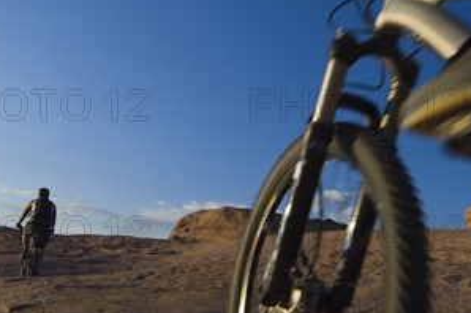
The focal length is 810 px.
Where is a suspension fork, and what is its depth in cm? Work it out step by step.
Pixel: (308, 174)
Endpoints: (271, 304), (346, 32)
Size in the image = √((346 - 271)² + (304 - 32)²) = 282 px
True size ≈ 48.8 cm
Depth = focal length × true size / size in the image = 810 × 48.8 / 282 = 140.2 cm
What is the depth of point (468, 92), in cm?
92.3
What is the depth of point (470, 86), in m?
0.922
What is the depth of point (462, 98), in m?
0.933
